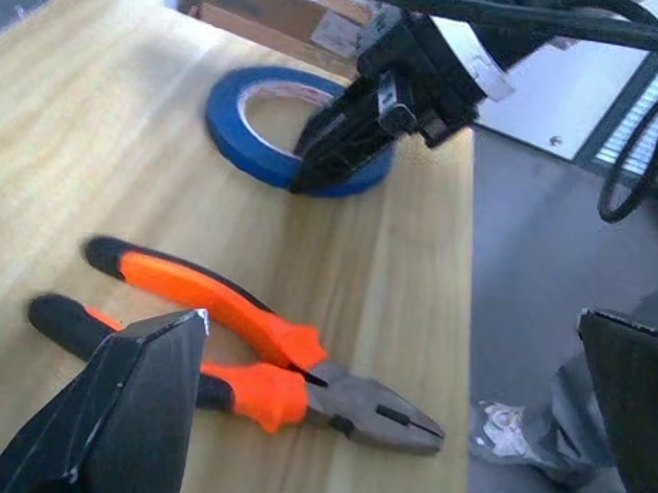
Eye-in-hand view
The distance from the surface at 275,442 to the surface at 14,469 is 15.2cm.
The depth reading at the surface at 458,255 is 30.6cm.
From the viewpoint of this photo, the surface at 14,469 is 6.0cm away.
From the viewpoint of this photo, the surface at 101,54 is 34.0cm away.
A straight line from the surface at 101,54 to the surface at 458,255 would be 24.0cm long.
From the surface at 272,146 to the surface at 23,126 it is 12.2cm.
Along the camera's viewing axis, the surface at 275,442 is 20.3cm out.
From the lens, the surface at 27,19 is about 34.3cm away.
